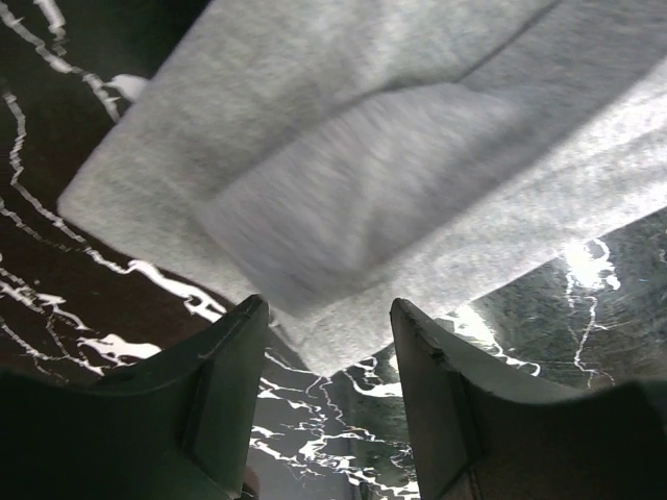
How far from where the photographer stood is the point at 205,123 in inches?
4.53

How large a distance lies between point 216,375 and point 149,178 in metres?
0.070

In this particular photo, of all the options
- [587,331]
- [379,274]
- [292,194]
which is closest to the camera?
[292,194]

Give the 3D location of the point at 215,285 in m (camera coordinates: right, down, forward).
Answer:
(-0.046, 0.012, 0.158)

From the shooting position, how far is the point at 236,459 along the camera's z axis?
0.340 feet

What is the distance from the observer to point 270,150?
124 millimetres

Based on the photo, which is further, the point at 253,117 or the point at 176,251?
the point at 176,251

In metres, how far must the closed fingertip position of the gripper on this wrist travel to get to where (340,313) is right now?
0.010

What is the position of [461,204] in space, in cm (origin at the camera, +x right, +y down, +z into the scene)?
(3.8, -1.5, 12.3)

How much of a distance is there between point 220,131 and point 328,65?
0.036 m

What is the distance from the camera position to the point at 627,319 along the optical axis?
208 millimetres

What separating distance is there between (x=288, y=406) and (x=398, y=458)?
0.357ft

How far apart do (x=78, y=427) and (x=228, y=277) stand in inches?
4.38

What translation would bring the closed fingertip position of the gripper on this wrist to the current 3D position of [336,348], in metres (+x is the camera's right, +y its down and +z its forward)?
(0.002, 0.020, 0.019)

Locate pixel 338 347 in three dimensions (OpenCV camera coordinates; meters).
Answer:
(0.001, 0.039, 0.169)

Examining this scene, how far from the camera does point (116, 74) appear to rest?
11.8cm

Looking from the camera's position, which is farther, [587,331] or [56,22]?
[587,331]

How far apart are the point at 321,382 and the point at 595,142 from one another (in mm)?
170

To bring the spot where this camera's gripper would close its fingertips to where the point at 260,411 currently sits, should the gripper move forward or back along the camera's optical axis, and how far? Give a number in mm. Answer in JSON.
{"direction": "forward", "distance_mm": 90}

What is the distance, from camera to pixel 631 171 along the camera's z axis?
0.453 feet

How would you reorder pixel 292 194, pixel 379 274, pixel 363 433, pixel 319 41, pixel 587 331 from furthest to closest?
pixel 363 433
pixel 587 331
pixel 379 274
pixel 292 194
pixel 319 41

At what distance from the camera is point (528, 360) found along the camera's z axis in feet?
0.741

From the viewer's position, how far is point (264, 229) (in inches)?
5.12

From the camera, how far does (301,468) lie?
0.290m

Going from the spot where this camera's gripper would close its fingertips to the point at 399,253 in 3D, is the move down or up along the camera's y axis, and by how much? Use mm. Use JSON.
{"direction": "up", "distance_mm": 19}

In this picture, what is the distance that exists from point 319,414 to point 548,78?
21.0 centimetres

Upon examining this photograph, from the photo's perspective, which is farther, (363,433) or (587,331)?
(363,433)
